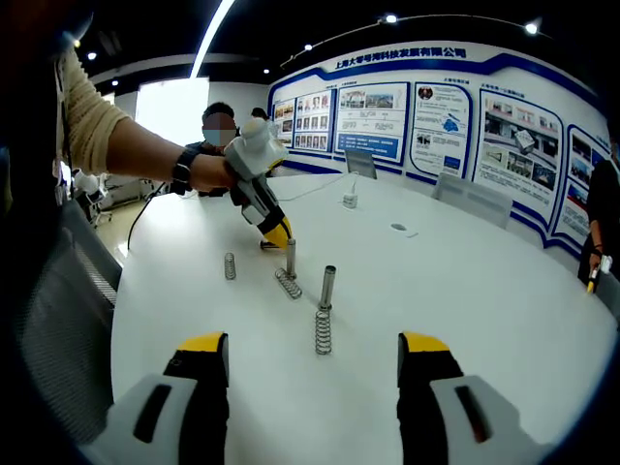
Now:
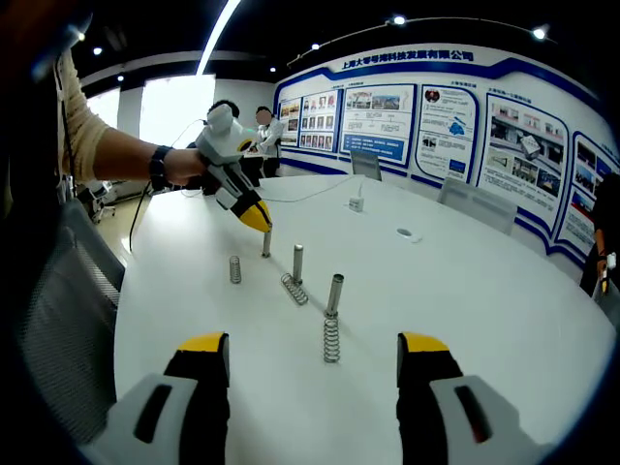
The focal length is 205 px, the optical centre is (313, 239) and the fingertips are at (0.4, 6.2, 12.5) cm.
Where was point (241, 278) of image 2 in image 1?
[235, 274]
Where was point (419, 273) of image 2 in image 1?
[414, 266]
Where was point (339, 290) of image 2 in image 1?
[332, 281]
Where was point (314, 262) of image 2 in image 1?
[309, 257]
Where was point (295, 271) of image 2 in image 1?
[289, 266]
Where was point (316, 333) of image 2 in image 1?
[309, 326]
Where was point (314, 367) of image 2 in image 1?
[308, 361]
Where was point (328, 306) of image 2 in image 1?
[322, 299]
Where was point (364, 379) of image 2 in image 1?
[358, 371]
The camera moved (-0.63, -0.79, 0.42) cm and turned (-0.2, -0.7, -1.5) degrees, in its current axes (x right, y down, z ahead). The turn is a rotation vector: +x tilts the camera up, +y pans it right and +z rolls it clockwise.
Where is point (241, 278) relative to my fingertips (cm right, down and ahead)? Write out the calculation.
In image 1: (235, 274)
Lens distortion: small
Corrected for the turn = (235, 274) rotated by (0.2, 0.7, 1.5) degrees = (237, 271)
Parallax in y = 271 − 278 = -7 px, too small to triangulate
Depth ≈ 27.3 cm
Right of the camera ≈ -10.2 cm
Down from the camera ≈ 5.5 cm
Offset = (right, down, depth) − fingertips = (-10.2, 5.5, 27.3) − (0.4, 6.2, 12.5) = (-10.6, -0.7, 14.8) cm
Between the fingers? no
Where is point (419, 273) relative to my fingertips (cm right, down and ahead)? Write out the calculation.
In image 1: (414, 266)
Lens distortion: too large to triangulate
Depth ≈ 32.0 cm
Right of the camera ≈ 18.6 cm
Down from the camera ≈ 5.9 cm
Offset = (right, down, depth) − fingertips = (18.6, 5.9, 32.0) − (0.4, 6.2, 12.5) = (18.2, -0.3, 19.5) cm
Between the fingers? no
